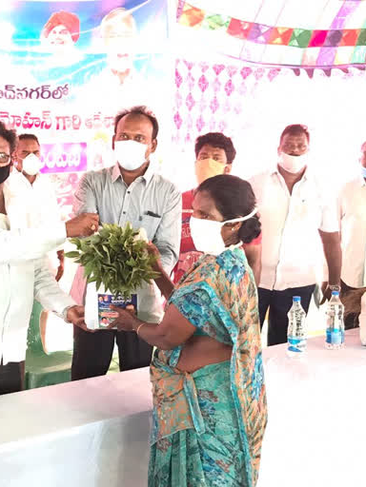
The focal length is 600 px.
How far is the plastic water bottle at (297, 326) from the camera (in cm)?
300.1
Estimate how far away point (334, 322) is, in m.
3.117
